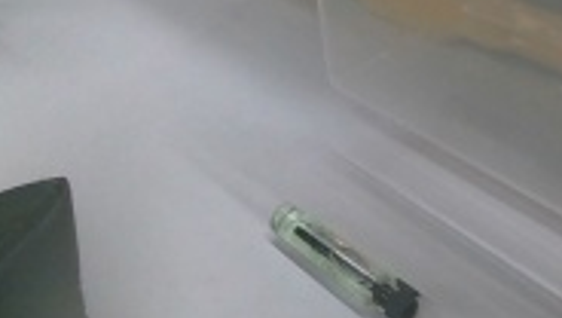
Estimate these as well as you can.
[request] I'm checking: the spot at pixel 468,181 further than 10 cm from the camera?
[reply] Yes
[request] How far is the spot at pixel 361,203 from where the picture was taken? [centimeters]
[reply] Around 20.7 cm
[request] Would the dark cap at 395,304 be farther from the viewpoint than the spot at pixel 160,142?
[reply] No
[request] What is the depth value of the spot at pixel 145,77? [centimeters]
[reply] Around 28.5 cm
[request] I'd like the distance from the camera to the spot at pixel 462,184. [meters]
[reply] Around 0.208 m
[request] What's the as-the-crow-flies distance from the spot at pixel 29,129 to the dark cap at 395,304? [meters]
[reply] Around 0.167 m
